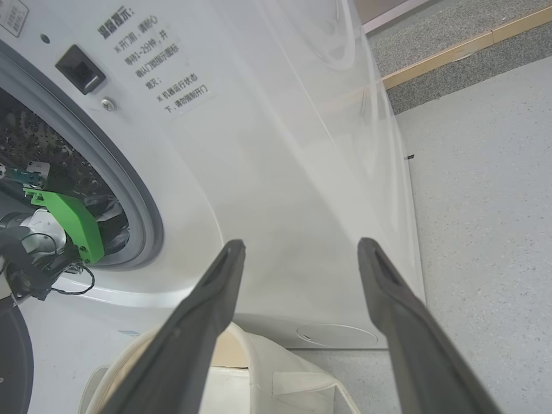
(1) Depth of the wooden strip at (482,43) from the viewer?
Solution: Somewhere near 65.9 centimeters.
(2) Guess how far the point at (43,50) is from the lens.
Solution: The depth is 16.7 centimeters.
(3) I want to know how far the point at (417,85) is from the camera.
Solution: Approximately 71.9 centimeters.
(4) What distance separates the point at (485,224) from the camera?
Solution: 47.3 centimeters, roughly.
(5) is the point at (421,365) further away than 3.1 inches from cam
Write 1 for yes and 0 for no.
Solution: 0
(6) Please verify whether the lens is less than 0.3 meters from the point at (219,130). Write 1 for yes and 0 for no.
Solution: 1
